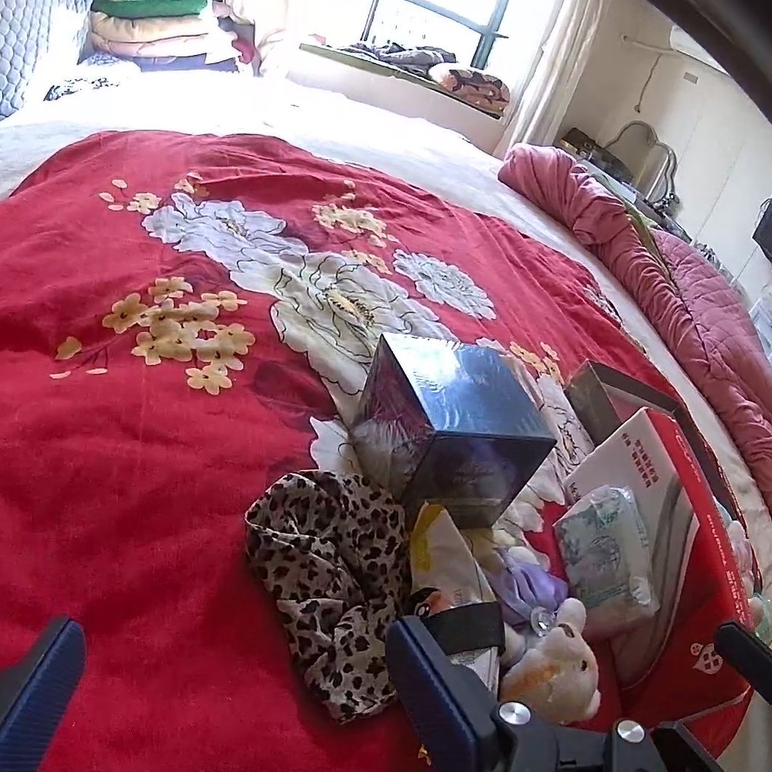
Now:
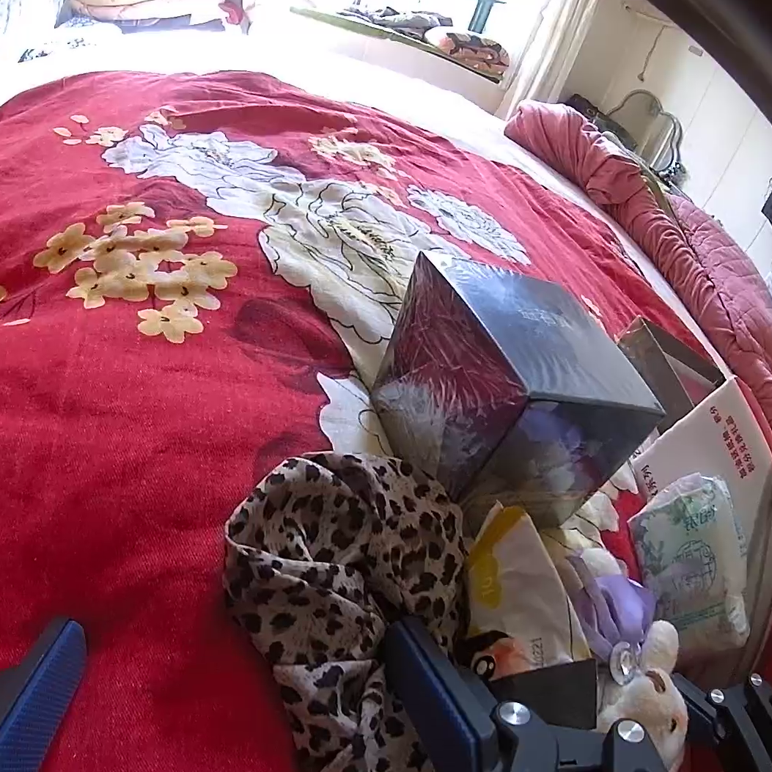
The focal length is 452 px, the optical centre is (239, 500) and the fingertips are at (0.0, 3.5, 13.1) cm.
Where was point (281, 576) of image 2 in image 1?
[277, 542]
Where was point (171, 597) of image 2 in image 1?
[214, 556]
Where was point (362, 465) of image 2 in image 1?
[335, 478]
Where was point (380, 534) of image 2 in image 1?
[344, 520]
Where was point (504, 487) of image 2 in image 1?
[434, 494]
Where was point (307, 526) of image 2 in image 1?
[299, 516]
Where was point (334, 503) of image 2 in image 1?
[316, 501]
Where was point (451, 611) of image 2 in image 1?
[396, 574]
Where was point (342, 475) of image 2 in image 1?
[322, 484]
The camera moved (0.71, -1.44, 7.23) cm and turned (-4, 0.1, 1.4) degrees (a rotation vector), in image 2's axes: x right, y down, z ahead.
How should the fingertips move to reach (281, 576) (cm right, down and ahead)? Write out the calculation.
Match in image 1: (277, 542)
Lens distortion: small
With the camera's turn undone = (277, 542) rotated by (4, -0.1, -1.4) degrees = (277, 509)
Shift in y = 509 - 576 = -67 px
Pixels from centre = 509 - 500 = 9 px
Depth = (focal length · move down - pixels from centre · move ahead) / shift = (452 · (-1.44) - 9 · 7.23) / (-67) = (-650.88 - 65.07) / (-67) = -715.95 / (-67) = 10.7 cm
Right of the camera = (x - centre x) · depth / focal length = (281 - 239) · 10.7 / 452 = 1.0 cm
Down from the camera = (y - centre y) · depth / focal length = (576 - 500) · 10.7 / 452 = 1.8 cm
From the fingertips = (right, down, depth) - fingertips = (1.0, 1.8, 10.7) - (0.0, 3.5, 13.1) = (1.0, -1.7, -2.4) cm
Between the fingers? no
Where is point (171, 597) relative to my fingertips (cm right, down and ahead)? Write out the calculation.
Match in image 1: (214, 556)
Lens distortion: small
With the camera's turn undone = (214, 556) rotated by (4, -0.1, -1.4) degrees = (214, 525)
Shift in y = 525 - 597 = -72 px
Pixels from centre = 525 - 500 = 25 px
Depth = (focal length · move down - pixels from centre · move ahead) / shift = (452 · (-1.44) - 25 · 7.23) / (-72) = (-650.88 - 180.75) / (-72) = -831.63 / (-72) = 11.6 cm
Right of the camera = (x - centre x) · depth / focal length = (171 - 239) · 11.6 / 452 = -1.7 cm
Down from the camera = (y - centre y) · depth / focal length = (597 - 500) · 11.6 / 452 = 2.5 cm
From the fingertips = (right, down, depth) - fingertips = (-1.7, 2.5, 11.6) - (0.0, 3.5, 13.1) = (-1.7, -1.0, -1.5) cm
Between the fingers? maybe
